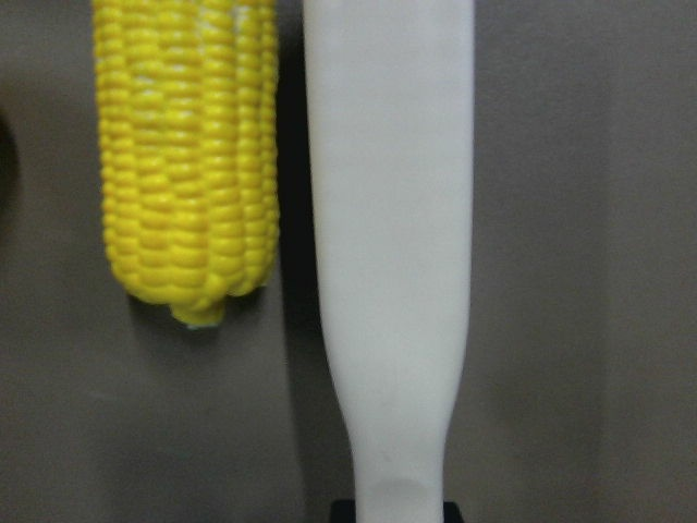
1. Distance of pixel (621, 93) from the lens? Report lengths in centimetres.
17.0 cm
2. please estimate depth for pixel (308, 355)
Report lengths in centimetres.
19.0 cm
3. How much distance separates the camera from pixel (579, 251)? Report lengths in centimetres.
18.2 cm
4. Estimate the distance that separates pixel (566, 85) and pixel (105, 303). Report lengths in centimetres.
18.0 cm
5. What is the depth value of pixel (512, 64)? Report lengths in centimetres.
16.8 cm
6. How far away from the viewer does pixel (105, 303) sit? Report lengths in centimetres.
18.5 cm
